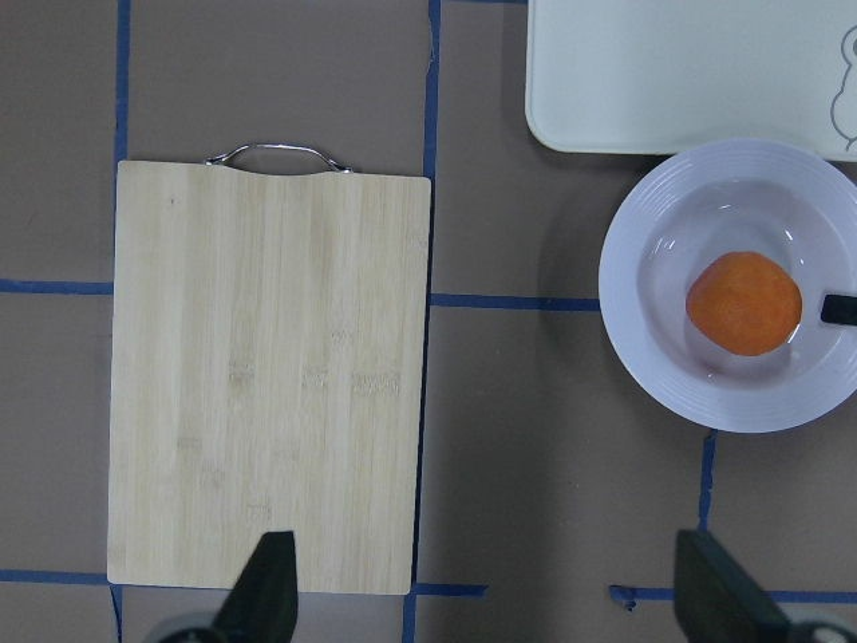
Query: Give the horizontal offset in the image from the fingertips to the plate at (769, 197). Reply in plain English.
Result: Close to 246mm to the right.
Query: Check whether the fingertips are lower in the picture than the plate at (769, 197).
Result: Yes.
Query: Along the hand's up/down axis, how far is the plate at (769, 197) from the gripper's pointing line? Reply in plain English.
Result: Move 118mm up.
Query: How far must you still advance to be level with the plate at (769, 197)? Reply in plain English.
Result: Around 337mm to go.
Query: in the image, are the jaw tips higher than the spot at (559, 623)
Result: Yes.
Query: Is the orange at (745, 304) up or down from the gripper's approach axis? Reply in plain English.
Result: Shift up.
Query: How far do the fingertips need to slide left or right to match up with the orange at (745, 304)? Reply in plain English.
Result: Around 212mm to the right.
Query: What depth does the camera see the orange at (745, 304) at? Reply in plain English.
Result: Around 450mm.
